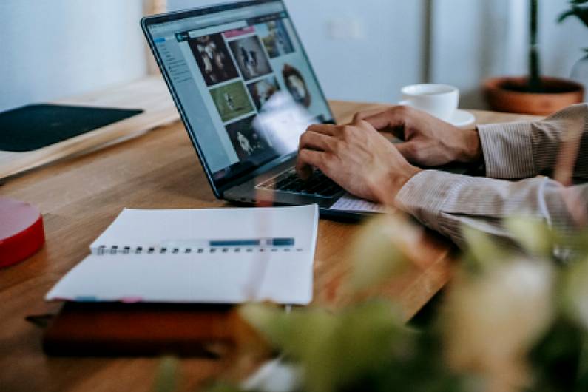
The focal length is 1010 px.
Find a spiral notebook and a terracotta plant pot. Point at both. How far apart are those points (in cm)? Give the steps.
Spiral notebook: pixel (199, 258), depth ≈ 85.8 cm
Terracotta plant pot: pixel (532, 100), depth ≈ 213.8 cm
Gap in the image plane ≈ 63.9 cm
Depth gap = 213.8 - 85.8 = 128.0 cm
Straight-line distance = √(gap in the image plane² + depth gap²) = √(63.9² + 128.0²) = 143.1 cm
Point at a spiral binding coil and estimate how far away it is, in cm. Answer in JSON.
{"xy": [188, 249], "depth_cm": 88.1}
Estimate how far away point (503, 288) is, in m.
0.491
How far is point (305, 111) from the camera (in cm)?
126.5
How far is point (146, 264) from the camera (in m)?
0.849
